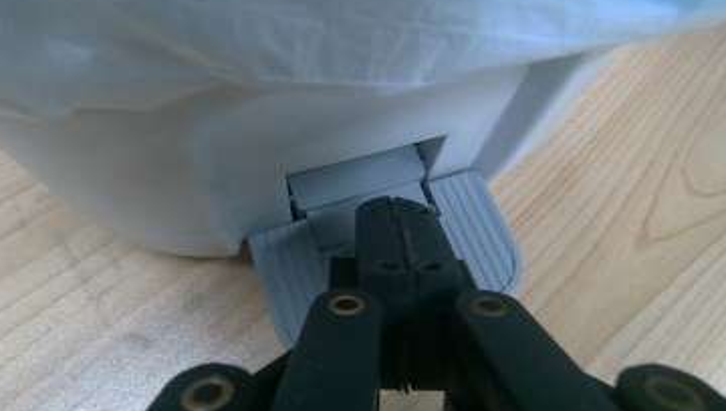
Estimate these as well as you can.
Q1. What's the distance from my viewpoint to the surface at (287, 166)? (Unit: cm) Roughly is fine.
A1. Estimated at 8 cm.

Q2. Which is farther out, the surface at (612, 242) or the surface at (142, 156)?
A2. The surface at (612, 242) is the more distant one.

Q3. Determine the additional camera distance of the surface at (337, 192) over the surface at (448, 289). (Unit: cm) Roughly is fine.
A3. 2 cm.

